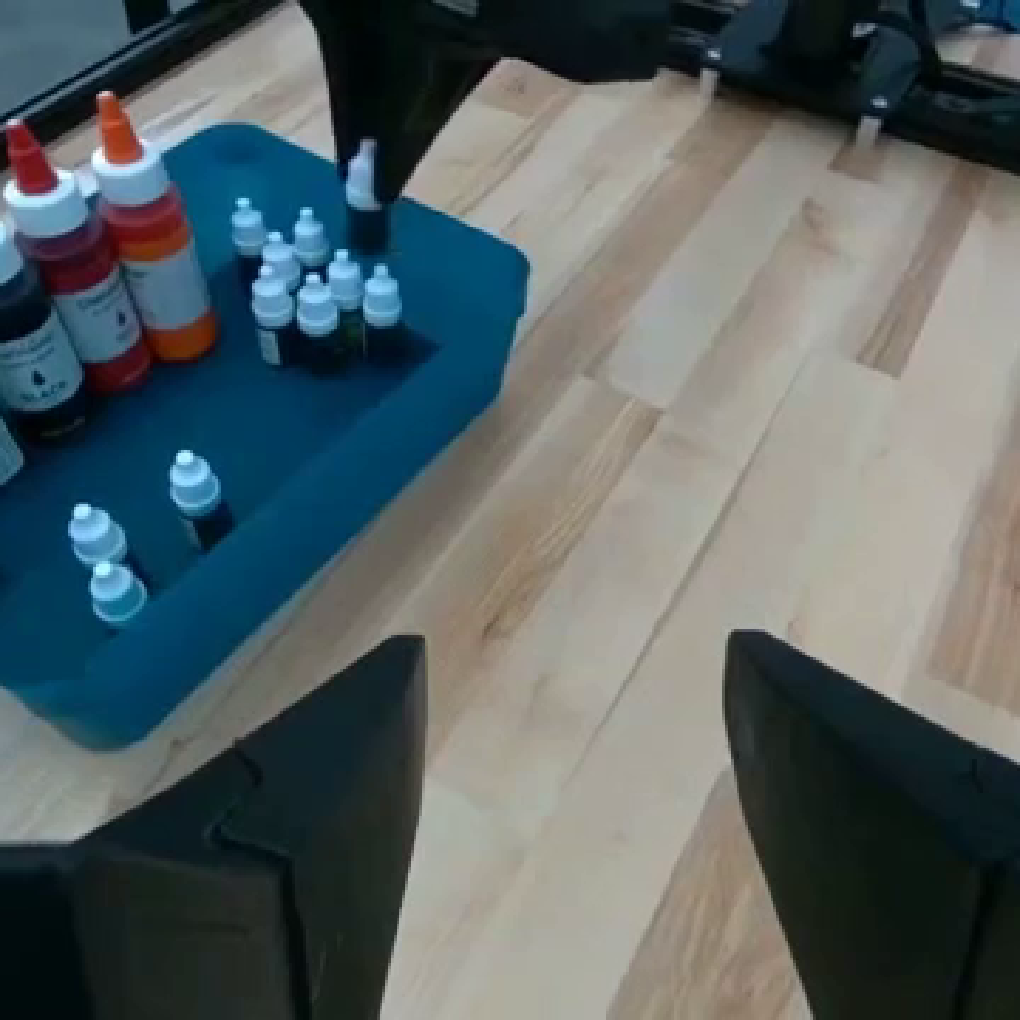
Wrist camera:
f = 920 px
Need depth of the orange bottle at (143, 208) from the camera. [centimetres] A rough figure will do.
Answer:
around 37 centimetres
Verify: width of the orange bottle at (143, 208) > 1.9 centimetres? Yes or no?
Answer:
yes
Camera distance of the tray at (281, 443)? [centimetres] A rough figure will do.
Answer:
around 41 centimetres
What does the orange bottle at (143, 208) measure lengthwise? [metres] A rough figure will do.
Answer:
around 0.12 metres
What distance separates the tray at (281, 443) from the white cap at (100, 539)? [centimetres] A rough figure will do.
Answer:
around 10 centimetres
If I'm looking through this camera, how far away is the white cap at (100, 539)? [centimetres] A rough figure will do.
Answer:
around 32 centimetres
